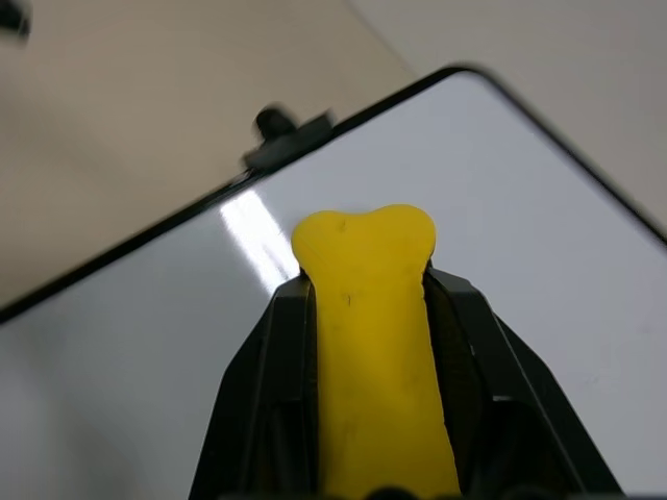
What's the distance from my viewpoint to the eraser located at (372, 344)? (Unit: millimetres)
86 millimetres

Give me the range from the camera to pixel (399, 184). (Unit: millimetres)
128 millimetres

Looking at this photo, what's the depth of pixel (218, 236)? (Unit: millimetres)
120 millimetres

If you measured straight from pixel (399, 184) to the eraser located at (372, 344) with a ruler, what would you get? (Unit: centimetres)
5.9 centimetres

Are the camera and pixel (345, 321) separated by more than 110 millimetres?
no

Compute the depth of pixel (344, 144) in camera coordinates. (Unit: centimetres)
13.3 centimetres

